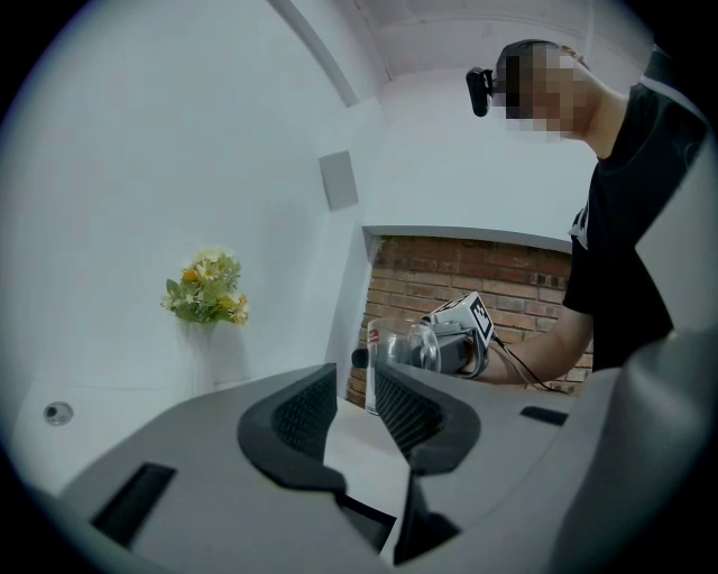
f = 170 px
The surface at (452, 320) lies at a distance from the surface at (413, 157) of about 780 millimetres.
The surface at (281, 335) lies at a distance from the surface at (497, 165) of about 1078 millimetres.
The surface at (448, 382) lies at a distance from the surface at (407, 396) of about 23 millimetres.
The camera is separated from the surface at (448, 382) by 78 millimetres.
The camera is separated from the surface at (384, 371) by 98 millimetres.
Relative to the camera, the surface at (407, 396) sits at a depth of 78 millimetres.
From the viewpoint of this photo, the surface at (452, 320) is 220 millimetres away.
